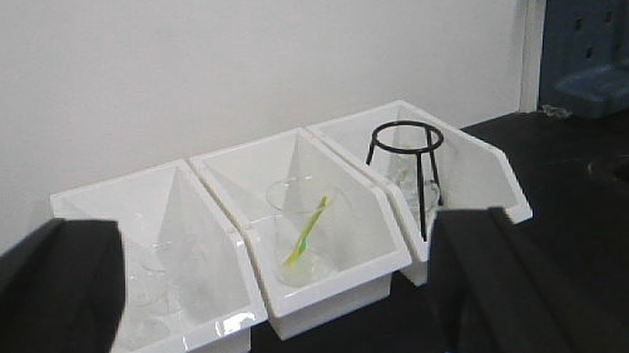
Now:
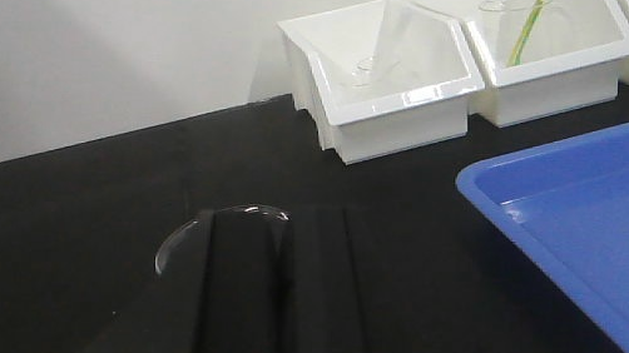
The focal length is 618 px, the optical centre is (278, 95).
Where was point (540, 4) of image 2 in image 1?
[322, 206]
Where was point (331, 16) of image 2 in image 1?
[116, 187]
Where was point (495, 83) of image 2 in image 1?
[277, 313]
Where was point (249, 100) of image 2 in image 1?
hidden
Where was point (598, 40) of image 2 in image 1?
[374, 244]
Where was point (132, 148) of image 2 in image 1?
out of view
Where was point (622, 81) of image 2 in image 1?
[395, 269]
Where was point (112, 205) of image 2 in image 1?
out of view
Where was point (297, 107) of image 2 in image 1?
hidden
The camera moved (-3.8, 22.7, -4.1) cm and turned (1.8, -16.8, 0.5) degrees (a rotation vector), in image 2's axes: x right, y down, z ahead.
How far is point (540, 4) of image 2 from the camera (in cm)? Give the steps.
In image 1: (322, 206)
Lens distortion: small
With the camera's turn undone = (322, 206) rotated by (-1.8, 16.8, -0.5) degrees = (516, 233)
Disparity in y = 233 - 4 = 229 px
Pixels from centre = 233 - 95 = 138 px
Depth = (focal length * move down - pixels from centre * move ahead) / disparity = (618 * 22.7 - 138 * (-4.1)) / 229 = (14028.6 - (-565.8)) / 229 = 14594.4 / 229 = 63.7 cm
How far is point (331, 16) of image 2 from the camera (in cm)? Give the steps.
In image 1: (116, 187)
Lens distortion: small
With the camera's turn undone = (116, 187) rotated by (-1.8, 16.8, -0.5) degrees = (301, 204)
Disparity in y = 204 - 16 = 188 px
Pixels from centre = 204 - 95 = 109 px
Depth = (focal length * move down - pixels from centre * move ahead) / disparity = (618 * 22.7 - 109 * (-4.1)) / 188 = (14028.6 - (-446.9)) / 188 = 14475.5 / 188 = 77.0 cm
